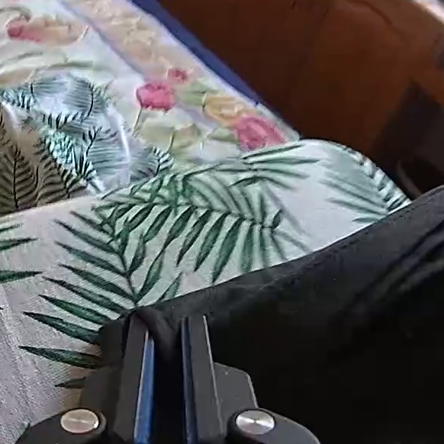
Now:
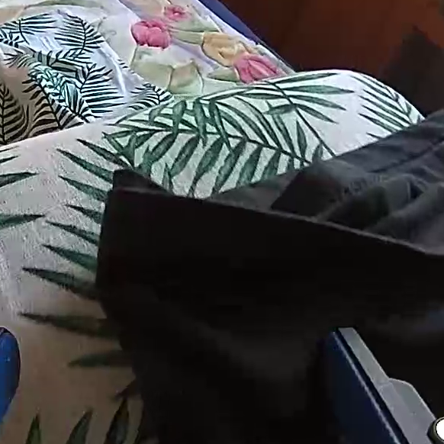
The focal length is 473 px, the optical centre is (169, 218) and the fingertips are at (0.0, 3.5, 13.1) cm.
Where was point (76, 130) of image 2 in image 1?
[71, 202]
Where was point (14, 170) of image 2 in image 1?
[18, 236]
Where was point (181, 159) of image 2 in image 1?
[155, 226]
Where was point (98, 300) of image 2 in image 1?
[81, 339]
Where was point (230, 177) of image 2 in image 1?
[196, 241]
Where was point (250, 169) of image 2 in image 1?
[214, 234]
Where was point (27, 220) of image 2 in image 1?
[28, 276]
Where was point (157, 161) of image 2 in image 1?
[134, 229]
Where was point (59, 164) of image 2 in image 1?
[54, 231]
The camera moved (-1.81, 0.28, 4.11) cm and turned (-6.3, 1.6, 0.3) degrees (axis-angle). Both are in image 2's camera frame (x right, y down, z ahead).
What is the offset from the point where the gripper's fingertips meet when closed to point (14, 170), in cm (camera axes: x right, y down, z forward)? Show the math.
Same point in image 1: (18, 236)
Lens distortion: too large to triangulate
Depth: about 15.8 cm
Right of the camera: about -5.4 cm
Down from the camera: about -1.7 cm
From the fingertips = (right, down, depth) - fingertips = (-5.4, -1.7, 15.8) - (0.0, 3.5, 13.1) = (-5.4, -5.2, 2.7) cm
Between the fingers? no
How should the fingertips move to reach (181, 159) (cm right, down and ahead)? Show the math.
Same point in image 1: (155, 226)
Lens distortion: small
With the camera's turn undone = (155, 226) rotated by (6.3, -1.6, -0.3) degrees = (142, 174)
Disparity in x = 142 - 181 = -39 px
Pixels from centre = 142 - 169 = -27 px
Depth = (focal length * move right - pixels from centre * move ahead) / disparity = (473 * (-1.81) - (-27) * 4.11) / (-39) = (-856.13 - (-110.97)) / (-39) = -745.16 / (-39) = 19.1 cm
Right of the camera = (x - centre x) * depth / focal length = (181 - 169) * 19.1 / 473 = 0.5 cm
Down from the camera = (y - centre y) * depth / focal length = (159 - 218) * 19.1 / 473 = -2.4 cm
From the fingertips = (right, down, depth) - fingertips = (0.5, -2.4, 19.1) - (0.0, 3.5, 13.1) = (0.5, -5.9, 6.0) cm
Between the fingers? no
